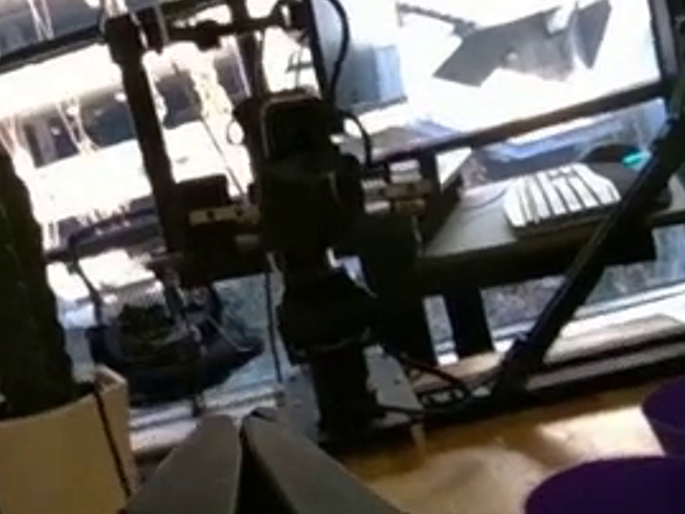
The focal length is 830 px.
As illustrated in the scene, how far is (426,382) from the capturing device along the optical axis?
82.8 cm

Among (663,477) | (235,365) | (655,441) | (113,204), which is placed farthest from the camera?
(113,204)

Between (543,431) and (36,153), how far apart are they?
2.73 m

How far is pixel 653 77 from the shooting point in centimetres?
325.0

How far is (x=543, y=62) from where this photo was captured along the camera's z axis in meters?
3.21

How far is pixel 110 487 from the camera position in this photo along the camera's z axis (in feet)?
1.96

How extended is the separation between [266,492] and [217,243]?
540mm

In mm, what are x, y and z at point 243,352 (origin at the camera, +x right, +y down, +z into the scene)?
(-308, 291, 2499)

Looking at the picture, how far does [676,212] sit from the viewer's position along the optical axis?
1.10 metres

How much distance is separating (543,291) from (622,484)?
62.3cm

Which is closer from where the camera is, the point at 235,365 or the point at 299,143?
the point at 299,143

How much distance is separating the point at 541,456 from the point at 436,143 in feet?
8.48

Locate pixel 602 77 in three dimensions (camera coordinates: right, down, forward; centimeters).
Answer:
(89.1, -63.4, 323.2)

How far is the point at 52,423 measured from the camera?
0.58 metres

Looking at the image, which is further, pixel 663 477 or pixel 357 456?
pixel 357 456

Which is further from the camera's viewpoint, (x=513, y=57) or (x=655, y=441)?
(x=513, y=57)

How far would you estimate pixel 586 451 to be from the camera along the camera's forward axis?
68.3 centimetres

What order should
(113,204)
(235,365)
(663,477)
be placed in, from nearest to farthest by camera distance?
1. (663,477)
2. (235,365)
3. (113,204)

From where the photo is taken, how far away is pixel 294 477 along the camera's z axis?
0.08m

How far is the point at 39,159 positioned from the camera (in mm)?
3053

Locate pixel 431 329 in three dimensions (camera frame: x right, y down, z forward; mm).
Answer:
(122, 108, 1263)

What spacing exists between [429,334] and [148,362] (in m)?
1.53

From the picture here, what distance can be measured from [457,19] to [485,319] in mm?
2162
